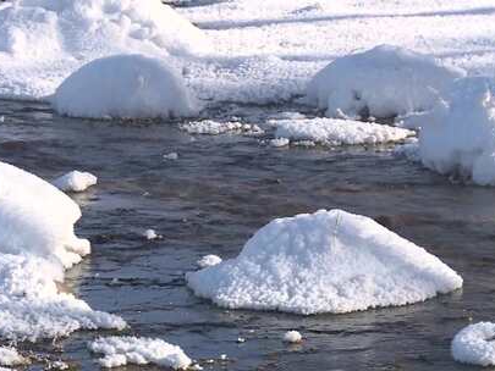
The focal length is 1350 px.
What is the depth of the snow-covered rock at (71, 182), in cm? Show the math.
Edges: (51, 181), (97, 180)
True size ≈ 38.5 cm
Size in pixels = sqrt((97 - 51)^2 + (181 - 180)^2) = 46 px
Depth = focal length * true size / size in pixels = 1350 * 38.5 / 46 = 1129.9 cm
